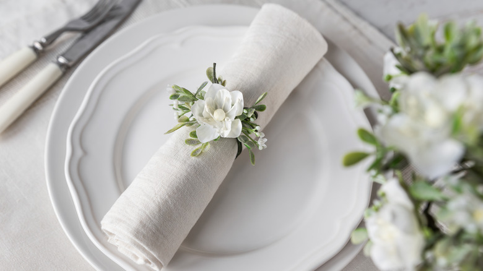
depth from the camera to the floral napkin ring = 286 millimeters
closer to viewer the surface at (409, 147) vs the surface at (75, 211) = the surface at (409, 147)
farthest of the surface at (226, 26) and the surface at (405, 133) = the surface at (226, 26)
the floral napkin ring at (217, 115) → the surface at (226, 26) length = 113 millimeters
